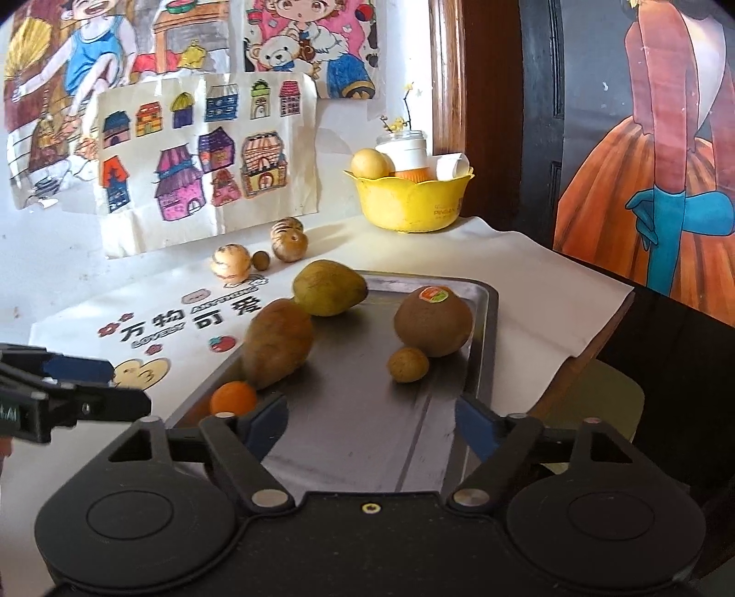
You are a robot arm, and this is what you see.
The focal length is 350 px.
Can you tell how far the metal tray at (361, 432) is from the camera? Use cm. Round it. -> Roughly 21 centimeters.
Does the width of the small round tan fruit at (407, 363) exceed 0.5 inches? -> yes
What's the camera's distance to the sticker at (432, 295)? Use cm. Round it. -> 26 centimeters or so.
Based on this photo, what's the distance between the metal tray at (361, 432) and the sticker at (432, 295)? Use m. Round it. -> That's roughly 0.11 meters.
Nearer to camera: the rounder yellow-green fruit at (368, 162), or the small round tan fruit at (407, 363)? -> The small round tan fruit sits closer.
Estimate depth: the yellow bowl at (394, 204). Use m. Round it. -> 0.49 meters, roughly.
